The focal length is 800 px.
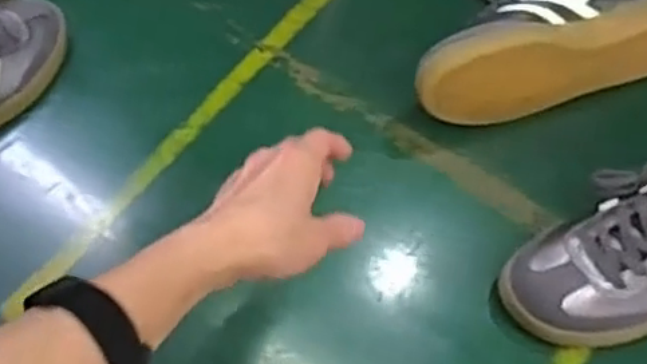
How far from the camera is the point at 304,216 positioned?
1.502 ft

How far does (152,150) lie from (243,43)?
14.3cm

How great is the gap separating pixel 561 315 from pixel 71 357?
1.378 feet

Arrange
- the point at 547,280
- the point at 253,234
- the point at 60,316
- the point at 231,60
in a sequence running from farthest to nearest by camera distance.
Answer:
the point at 231,60 → the point at 547,280 → the point at 253,234 → the point at 60,316

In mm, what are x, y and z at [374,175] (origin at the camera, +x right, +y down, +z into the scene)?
(40, -6, 713)

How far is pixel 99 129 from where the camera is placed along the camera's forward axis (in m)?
0.697

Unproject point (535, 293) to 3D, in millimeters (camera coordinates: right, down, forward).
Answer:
(153, 83, 660)

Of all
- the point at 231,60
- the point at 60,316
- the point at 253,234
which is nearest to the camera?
the point at 60,316

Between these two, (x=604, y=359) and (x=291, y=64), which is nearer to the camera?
(x=604, y=359)

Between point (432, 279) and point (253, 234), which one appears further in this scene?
point (432, 279)

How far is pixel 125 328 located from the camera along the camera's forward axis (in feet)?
1.218

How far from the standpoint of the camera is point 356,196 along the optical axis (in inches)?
27.98

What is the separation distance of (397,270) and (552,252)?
11.8 cm

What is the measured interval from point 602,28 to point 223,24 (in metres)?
0.329

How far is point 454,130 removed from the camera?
2.569 ft

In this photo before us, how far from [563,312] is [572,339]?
0.025 m

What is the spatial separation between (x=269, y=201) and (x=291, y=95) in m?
0.334

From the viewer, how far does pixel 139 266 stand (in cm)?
37.8

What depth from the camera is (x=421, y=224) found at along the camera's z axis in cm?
70.8

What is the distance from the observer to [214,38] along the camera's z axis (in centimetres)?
75.3

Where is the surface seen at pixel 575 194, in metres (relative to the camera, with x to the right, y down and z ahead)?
(0.229, 0.010, 0.832)

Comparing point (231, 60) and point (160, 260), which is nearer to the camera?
point (160, 260)

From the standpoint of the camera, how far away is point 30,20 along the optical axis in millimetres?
687
